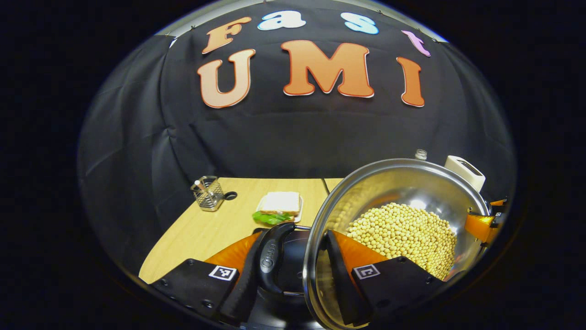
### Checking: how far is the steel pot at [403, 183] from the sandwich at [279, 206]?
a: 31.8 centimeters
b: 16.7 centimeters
a

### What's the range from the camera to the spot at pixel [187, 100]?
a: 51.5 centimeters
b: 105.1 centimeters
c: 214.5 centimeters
a

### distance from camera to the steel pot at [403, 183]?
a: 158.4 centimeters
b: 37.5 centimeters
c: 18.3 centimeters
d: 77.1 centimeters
c

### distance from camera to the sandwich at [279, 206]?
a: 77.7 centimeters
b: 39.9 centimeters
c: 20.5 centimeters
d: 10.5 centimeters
b

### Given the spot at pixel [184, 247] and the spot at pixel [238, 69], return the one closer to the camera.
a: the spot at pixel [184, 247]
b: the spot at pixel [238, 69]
a

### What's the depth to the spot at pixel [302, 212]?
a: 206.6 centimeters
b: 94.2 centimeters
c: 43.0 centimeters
c

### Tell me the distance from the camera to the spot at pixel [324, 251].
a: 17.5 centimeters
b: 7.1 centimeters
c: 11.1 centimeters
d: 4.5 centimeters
c

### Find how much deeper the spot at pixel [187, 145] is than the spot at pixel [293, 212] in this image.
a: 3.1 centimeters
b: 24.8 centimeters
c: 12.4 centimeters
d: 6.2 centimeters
b

